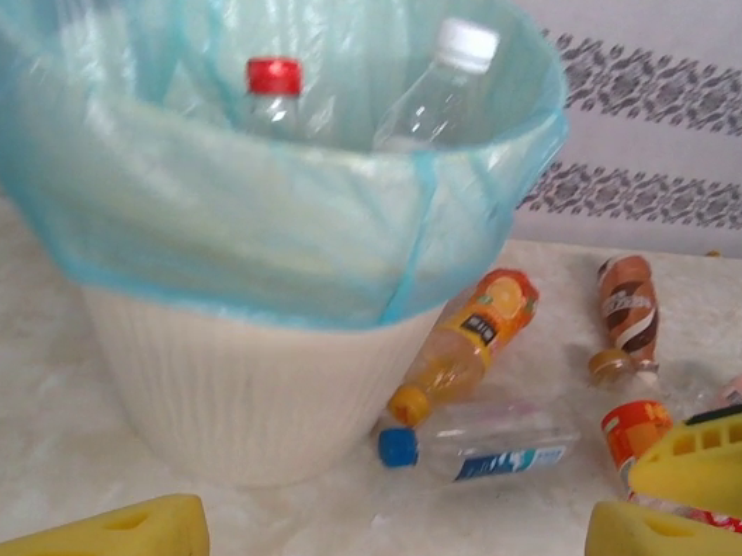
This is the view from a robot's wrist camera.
If the image were rotated 180 degrees, which side of the red cap located at <270, 76> would the white cap located at <467, 45> be on, right or left?
Left.
To guide a person at the camera from the red cap located at <270, 76> to the white cap located at <467, 45>, do I say go left or right?
Right.
